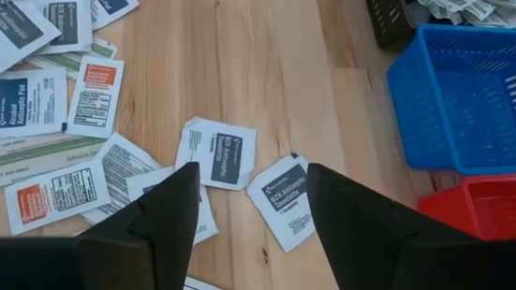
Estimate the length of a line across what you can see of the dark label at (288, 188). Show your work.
Physical size ≈ 2.0 cm
Edge pixels: (280, 176), (295, 199)
Apparent size = √((295 − 280)² + (199 − 176)²) = 27 px
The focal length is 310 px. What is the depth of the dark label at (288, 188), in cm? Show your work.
Distance = focal length × physical size ÷ apparent size = 310 × 2.0 ÷ 27 = 23.0 cm
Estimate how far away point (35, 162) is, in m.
0.20
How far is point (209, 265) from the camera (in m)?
0.20
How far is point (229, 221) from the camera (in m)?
0.21
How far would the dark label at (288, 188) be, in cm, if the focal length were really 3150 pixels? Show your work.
Distance = focal length × physical size ÷ apparent size = 3150 × 2.0 ÷ 27 = 233.3 cm
